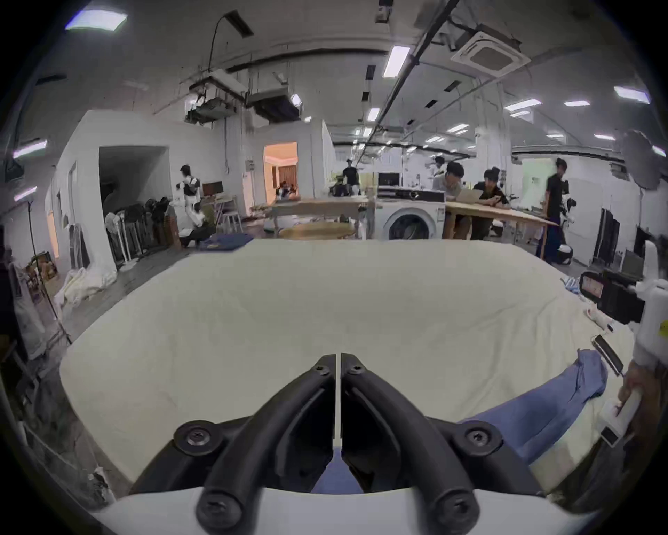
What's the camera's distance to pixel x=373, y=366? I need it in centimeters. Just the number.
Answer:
29.8
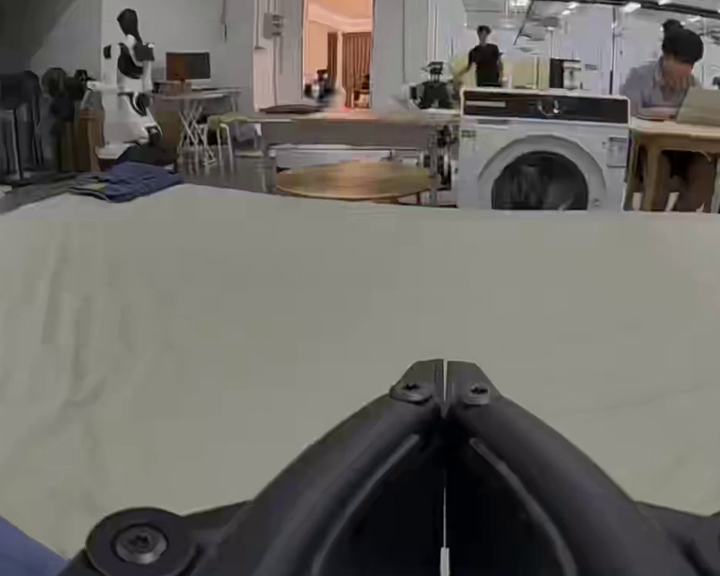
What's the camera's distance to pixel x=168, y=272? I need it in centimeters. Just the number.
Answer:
66.8
